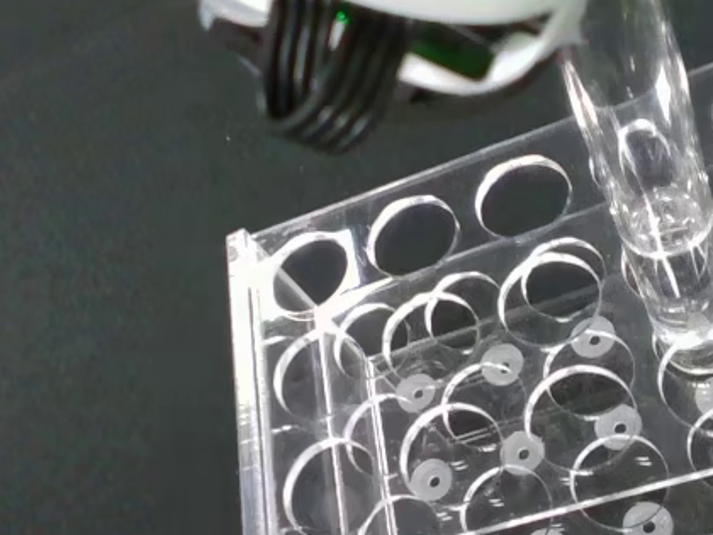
| d_depth(the spot at (82, 332), the spot at (308, 508)) | 12.9 cm |
| the spot at (522, 118) range from camera | 30.3 cm |
| depth to the spot at (260, 279) | 22.2 cm |
